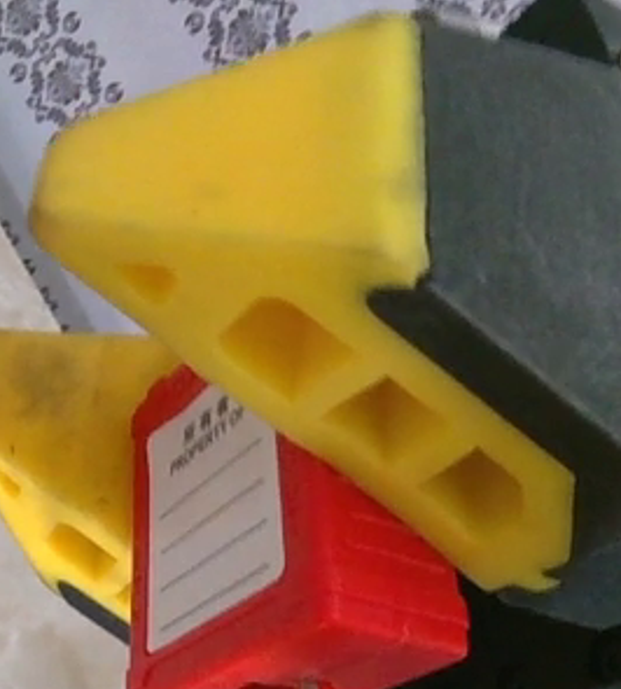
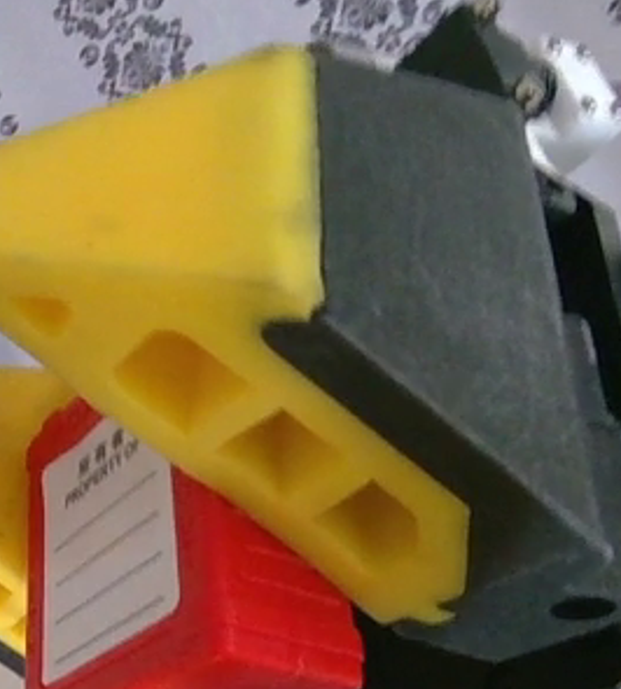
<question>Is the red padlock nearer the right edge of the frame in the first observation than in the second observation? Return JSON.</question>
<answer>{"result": "yes"}</answer>
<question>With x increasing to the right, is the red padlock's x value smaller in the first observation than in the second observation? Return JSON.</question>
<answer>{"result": "no"}</answer>
